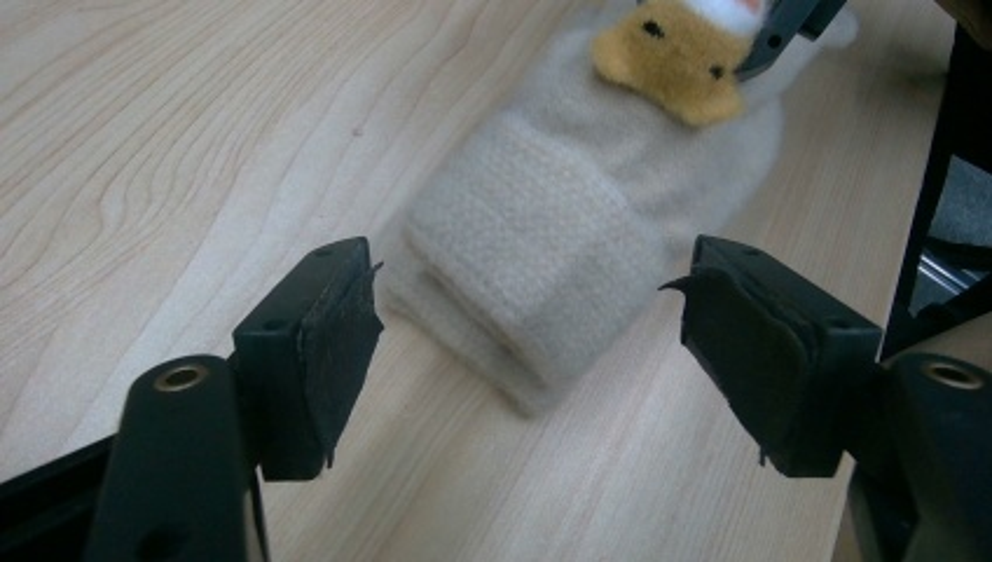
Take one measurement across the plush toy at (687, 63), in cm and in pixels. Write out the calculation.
Real size ≈ 3.6 cm
Edges: (595, 63), (740, 63)
Apparent size = 740 - 595 = 145 px
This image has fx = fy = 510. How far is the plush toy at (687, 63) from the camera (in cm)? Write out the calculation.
Depth = focal length × real size / apparent size = 510 × 3.6 / 145 = 12.7 cm
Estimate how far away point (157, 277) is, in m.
0.17
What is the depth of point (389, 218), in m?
0.20
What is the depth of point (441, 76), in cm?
22.7
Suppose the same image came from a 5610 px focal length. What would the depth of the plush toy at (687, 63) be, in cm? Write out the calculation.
Depth = focal length × real size / apparent size = 5610 × 3.6 / 145 = 139.3 cm
